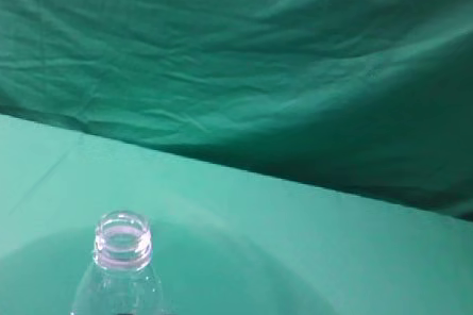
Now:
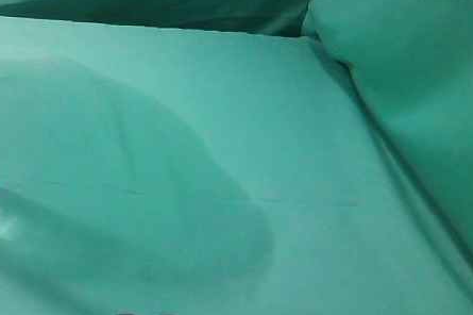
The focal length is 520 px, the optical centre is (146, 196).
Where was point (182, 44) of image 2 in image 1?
[362, 221]
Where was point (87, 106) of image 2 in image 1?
[257, 302]
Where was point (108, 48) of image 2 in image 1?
[283, 217]
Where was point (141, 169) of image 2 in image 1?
out of view
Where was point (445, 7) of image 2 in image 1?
out of view
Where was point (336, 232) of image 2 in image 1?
out of view
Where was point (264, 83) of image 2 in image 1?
[455, 298]
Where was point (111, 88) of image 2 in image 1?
[282, 279]
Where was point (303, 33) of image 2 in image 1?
out of view
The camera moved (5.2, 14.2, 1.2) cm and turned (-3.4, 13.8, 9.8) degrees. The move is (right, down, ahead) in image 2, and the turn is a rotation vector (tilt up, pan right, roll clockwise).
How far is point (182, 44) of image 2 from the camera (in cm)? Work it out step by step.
In image 1: (362, 221)
Lens distortion: small
Corrected for the turn = (362, 221) rotated by (3.4, -13.8, -9.8) degrees = (225, 165)
Disparity in y = 165 - 44 = 121 px
Pixels from centre = 165 - 196 = -31 px
Depth = (focal length × move down - pixels from centre × move ahead) / disparity = (520 × 14.2 - (-31) × 1.2) / 121 = (7384 - (-37.2)) / 121 = 7421.2 / 121 = 61.3 cm
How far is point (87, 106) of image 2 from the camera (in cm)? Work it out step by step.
In image 1: (257, 302)
Lens distortion: small
Corrected for the turn = (257, 302) rotated by (3.4, -13.8, -9.8) degrees = (143, 259)
Disparity in y = 259 - 106 = 153 px
Pixels from centre = 259 - 196 = 63 px
Depth = (focal length × move down - pixels from centre × move ahead) / disparity = (520 × 14.2 - 63 × 1.2) / 153 = (7384 - 75.6) / 153 = 7308.4 / 153 = 47.8 cm
